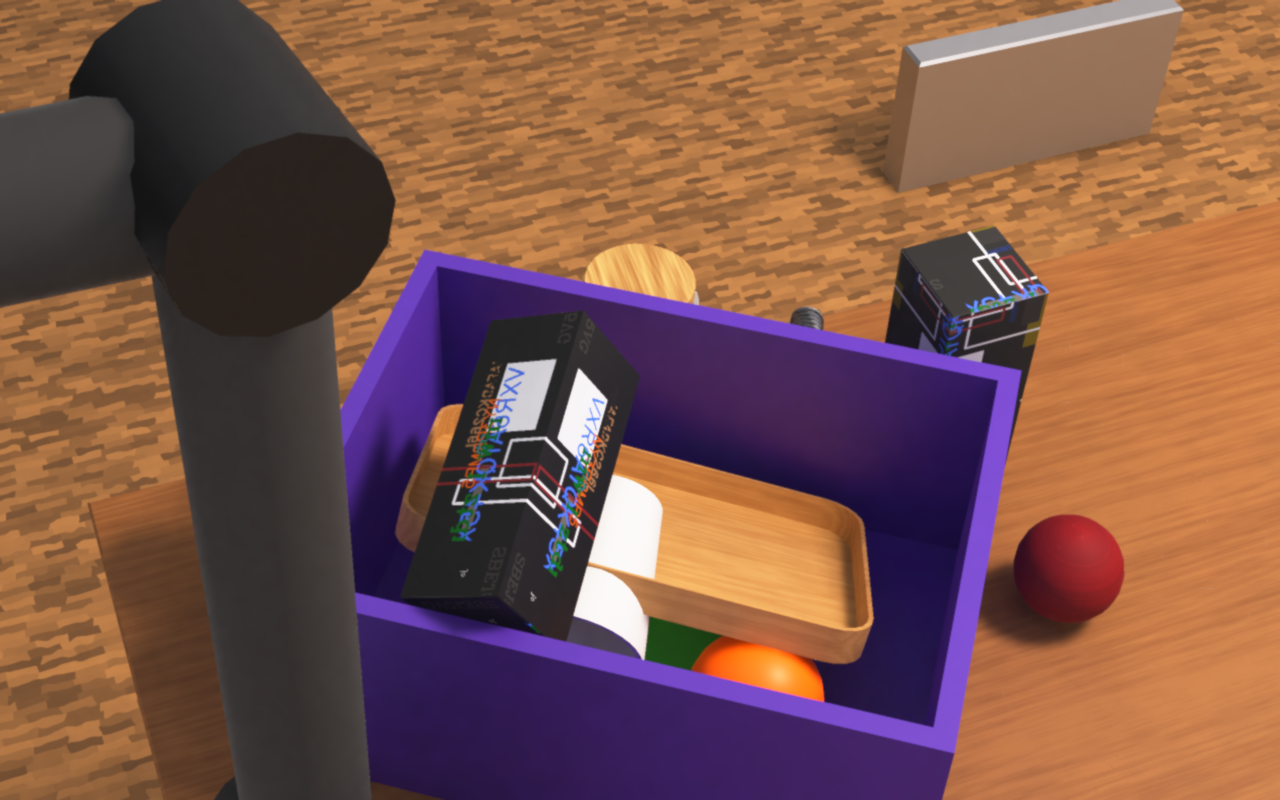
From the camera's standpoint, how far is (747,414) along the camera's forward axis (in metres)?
1.288

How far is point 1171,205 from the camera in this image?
260.6 cm

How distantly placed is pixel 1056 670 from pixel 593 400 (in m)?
0.375

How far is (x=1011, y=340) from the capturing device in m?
1.268

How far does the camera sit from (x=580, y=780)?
112.2cm

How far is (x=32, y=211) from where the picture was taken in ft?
2.153

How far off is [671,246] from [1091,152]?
2.078ft

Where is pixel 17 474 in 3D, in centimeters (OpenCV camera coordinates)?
(-71.5, 8.6, 219.5)

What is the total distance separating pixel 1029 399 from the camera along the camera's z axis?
1.438 metres

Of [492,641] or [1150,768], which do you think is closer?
[492,641]

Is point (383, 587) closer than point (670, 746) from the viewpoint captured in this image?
No

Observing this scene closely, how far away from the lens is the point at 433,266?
1266 millimetres

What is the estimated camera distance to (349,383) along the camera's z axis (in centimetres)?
231.5

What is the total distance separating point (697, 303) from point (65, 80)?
1.672 metres

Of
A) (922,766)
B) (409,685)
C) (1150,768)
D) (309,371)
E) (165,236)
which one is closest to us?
(165,236)

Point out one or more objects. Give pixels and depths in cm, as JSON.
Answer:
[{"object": "ball", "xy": [1068, 568], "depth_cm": 124.1}]

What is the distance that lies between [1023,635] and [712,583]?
23.5 cm

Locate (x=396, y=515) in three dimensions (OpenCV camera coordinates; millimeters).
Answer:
(-165, 78, 1296)
